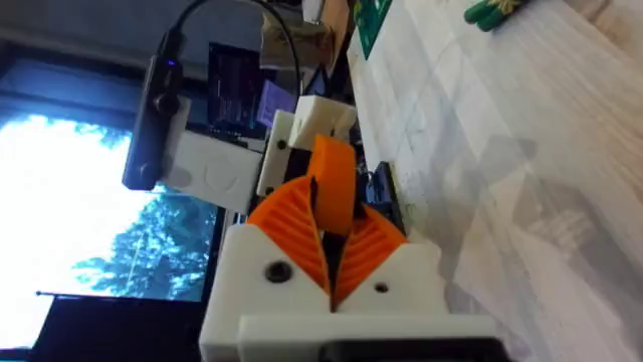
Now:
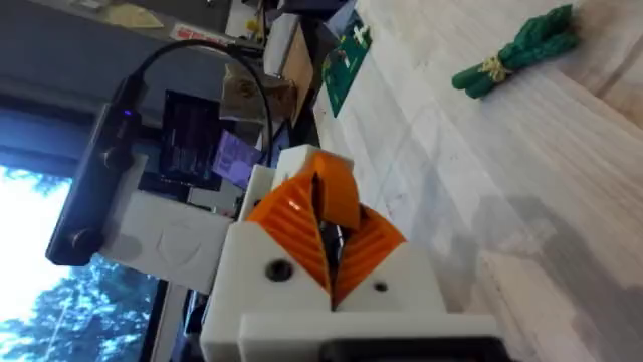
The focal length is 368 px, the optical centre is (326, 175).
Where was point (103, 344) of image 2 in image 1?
[173, 280]
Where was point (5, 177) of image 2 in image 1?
[75, 133]
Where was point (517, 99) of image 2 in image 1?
[524, 29]
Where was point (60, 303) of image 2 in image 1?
[133, 244]
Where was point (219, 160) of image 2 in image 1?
[263, 110]
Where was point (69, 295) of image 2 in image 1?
[140, 237]
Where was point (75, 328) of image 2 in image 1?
[148, 266]
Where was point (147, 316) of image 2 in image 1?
[207, 256]
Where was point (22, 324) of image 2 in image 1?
[104, 261]
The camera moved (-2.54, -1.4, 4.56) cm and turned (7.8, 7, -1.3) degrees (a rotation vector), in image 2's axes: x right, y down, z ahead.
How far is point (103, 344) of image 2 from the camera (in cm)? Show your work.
Same point in image 1: (173, 280)
Lens distortion: small
Without the rotation = (173, 280) rotated by (-7.8, -7, 1.3) degrees = (104, 341)
Shift in y = 341 − 344 = -3 px, too small to triangulate
Estimated depth ≈ 325.6 cm
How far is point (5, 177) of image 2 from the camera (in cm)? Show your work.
Same point in image 1: (75, 133)
Lens distortion: small
Without the rotation = (75, 133) rotated by (-7.8, -7, 1.3) degrees = (6, 175)
Shift in y = 175 − 177 = -2 px, too small to triangulate
Estimated depth ≈ 309.1 cm
